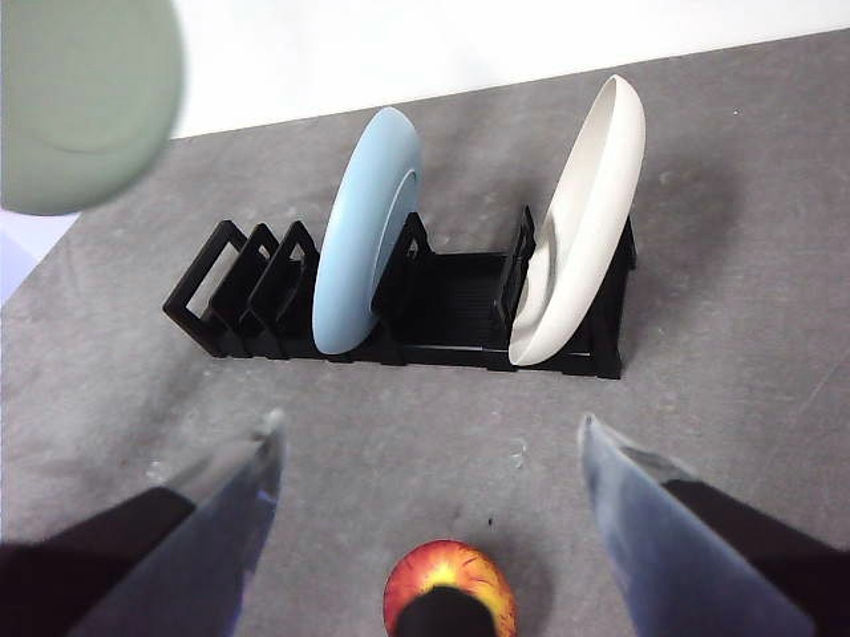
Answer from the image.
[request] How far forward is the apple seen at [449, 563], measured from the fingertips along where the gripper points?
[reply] 146 mm.
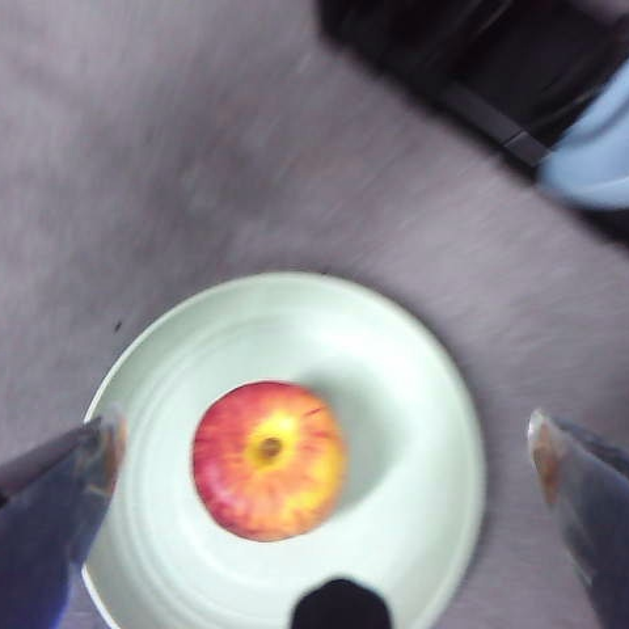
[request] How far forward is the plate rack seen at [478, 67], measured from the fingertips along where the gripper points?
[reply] 264 mm.
